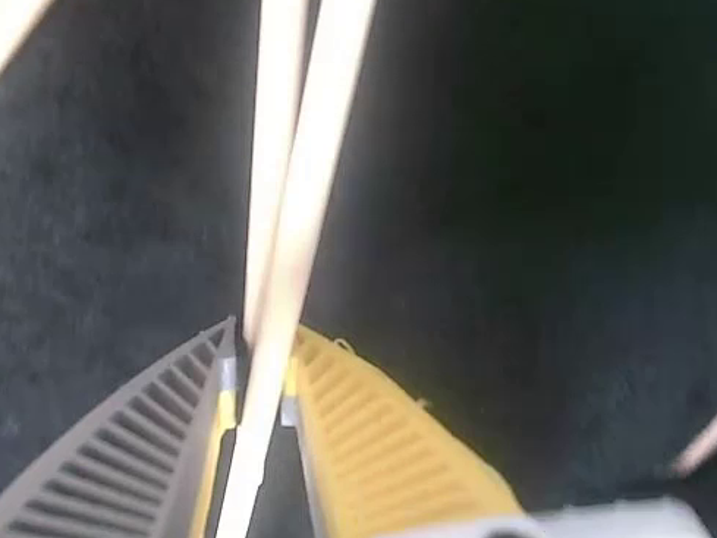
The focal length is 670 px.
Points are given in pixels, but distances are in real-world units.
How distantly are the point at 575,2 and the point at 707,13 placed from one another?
0.093ft

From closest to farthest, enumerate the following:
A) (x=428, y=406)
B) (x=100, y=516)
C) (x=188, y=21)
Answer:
(x=100, y=516)
(x=188, y=21)
(x=428, y=406)

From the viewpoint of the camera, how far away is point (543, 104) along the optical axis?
0.487ft

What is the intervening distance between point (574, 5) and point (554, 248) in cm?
5.7

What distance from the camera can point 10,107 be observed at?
0.140 metres

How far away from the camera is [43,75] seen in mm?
137

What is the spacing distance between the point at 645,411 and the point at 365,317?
0.279ft

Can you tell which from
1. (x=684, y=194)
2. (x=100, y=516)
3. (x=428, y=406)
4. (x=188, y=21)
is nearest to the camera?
(x=100, y=516)

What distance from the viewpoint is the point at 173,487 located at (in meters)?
0.089

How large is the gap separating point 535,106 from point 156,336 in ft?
0.351

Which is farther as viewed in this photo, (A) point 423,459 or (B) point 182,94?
(B) point 182,94

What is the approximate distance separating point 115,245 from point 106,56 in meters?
0.044

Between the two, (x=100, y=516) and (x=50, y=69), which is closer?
(x=100, y=516)

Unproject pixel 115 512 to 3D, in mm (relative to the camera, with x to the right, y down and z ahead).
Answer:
(-30, 30, 83)

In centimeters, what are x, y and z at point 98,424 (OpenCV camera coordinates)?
(-3.8, 2.3, 9.7)

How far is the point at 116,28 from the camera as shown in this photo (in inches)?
5.27

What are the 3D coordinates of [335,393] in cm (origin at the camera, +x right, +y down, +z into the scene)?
(-0.4, 2.1, 11.3)

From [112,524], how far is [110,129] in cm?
9.2

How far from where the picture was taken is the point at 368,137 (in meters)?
0.149

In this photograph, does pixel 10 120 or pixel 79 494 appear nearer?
pixel 79 494

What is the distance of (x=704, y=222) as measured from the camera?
16.6 cm

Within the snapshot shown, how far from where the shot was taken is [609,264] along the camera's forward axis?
0.170 m

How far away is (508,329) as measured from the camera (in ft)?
0.581
